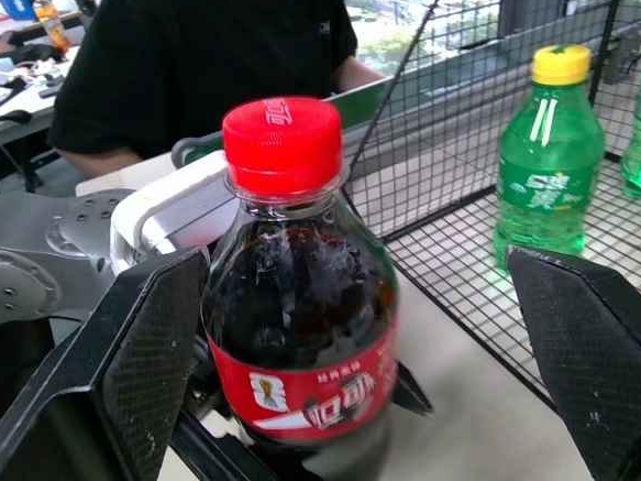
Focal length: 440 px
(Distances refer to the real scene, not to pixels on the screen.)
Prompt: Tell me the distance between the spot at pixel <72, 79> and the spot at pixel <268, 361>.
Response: 69.4cm

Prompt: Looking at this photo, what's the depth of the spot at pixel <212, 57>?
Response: 69.1cm

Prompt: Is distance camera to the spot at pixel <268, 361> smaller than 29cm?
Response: yes

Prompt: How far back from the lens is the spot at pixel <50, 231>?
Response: 22.3cm

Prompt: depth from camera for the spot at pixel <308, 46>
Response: 79.4cm

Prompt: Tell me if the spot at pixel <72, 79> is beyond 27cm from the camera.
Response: yes

